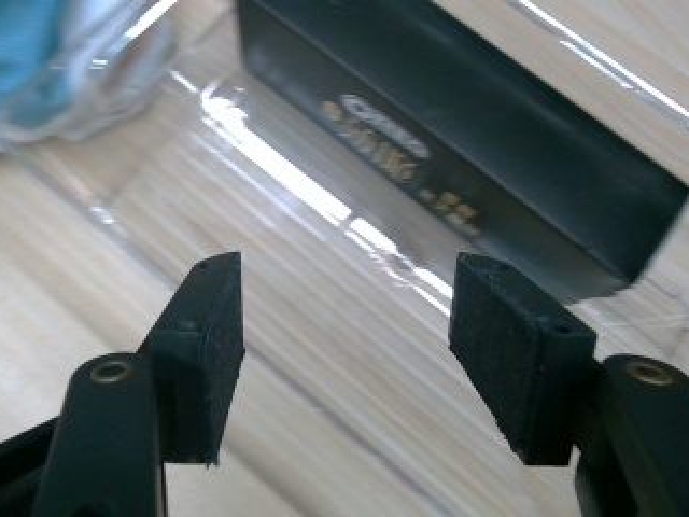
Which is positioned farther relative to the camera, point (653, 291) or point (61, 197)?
point (653, 291)

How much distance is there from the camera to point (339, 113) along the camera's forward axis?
0.668 feet

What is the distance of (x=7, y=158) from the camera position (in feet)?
0.673

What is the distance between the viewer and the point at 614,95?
260 mm

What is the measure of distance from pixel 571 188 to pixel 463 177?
0.037 metres

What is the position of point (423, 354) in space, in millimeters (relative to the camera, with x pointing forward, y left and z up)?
(212, -34, -43)

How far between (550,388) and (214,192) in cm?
17.6

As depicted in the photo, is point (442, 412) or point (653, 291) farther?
point (653, 291)

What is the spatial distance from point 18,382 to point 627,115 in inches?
12.64

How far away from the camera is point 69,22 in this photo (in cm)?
16.3

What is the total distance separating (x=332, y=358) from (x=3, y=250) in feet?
0.505

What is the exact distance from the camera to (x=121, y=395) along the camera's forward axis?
0.195 ft

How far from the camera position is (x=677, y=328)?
9.15 inches

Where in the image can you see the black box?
(455, 141)

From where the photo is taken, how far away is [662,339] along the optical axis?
9.05 inches

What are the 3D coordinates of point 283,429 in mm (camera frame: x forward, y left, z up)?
(195, 26, -72)

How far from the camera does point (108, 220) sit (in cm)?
20.5

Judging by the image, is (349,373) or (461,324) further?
(349,373)
